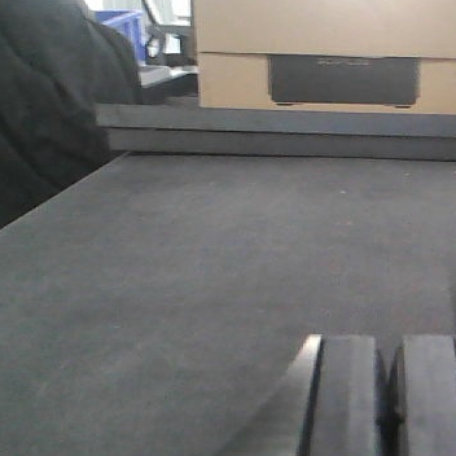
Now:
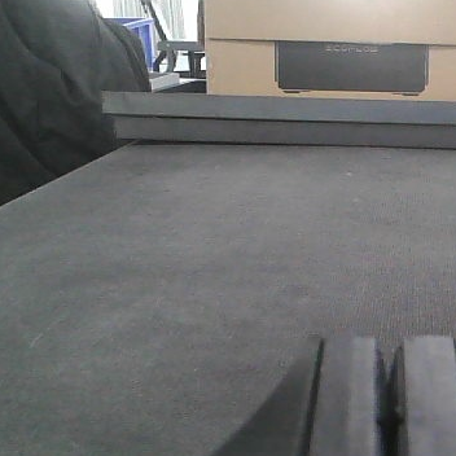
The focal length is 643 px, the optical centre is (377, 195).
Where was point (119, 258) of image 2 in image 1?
[120, 293]
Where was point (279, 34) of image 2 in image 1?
[271, 48]
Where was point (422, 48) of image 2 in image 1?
[414, 61]
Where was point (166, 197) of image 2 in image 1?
[163, 220]
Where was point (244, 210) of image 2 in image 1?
[240, 235]
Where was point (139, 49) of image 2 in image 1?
[129, 51]
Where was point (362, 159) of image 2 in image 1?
[355, 173]
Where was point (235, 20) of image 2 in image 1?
[227, 33]
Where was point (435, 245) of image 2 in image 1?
[427, 275]
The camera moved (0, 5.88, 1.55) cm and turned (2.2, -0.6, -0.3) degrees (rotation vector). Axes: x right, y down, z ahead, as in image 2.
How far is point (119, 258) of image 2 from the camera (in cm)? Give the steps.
Same point in image 1: (120, 293)
Lens distortion: small
Corrected for the turn = (120, 293) rotated by (-2.2, 0.6, 0.3) degrees = (126, 317)
Parallax in y = 317 - 258 = 59 px
Pixels from centre = 317 - 195 = 122 px
Depth = (focal length * move down - pixels from centre * move ahead) / parallax = (643 * 5.88 - 122 * 1.55) / 59 = (3780.84 - 189.1) / 59 = 3591.74 / 59 = 60.9 cm
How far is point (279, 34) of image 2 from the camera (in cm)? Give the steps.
Same point in image 1: (271, 48)
Lens distortion: small
Corrected for the turn = (271, 48) rotated by (-2.2, 0.6, 0.3) degrees = (279, 73)
Parallax in y = 73 - 34 = 39 px
Pixels from centre = 73 - 195 = -122 px
Depth = (focal length * move down - pixels from centre * move ahead) / parallax = (643 * 5.88 - (-122) * 1.55) / 39 = (3780.84 - (-189.1)) / 39 = 3969.94 / 39 = 101.8 cm
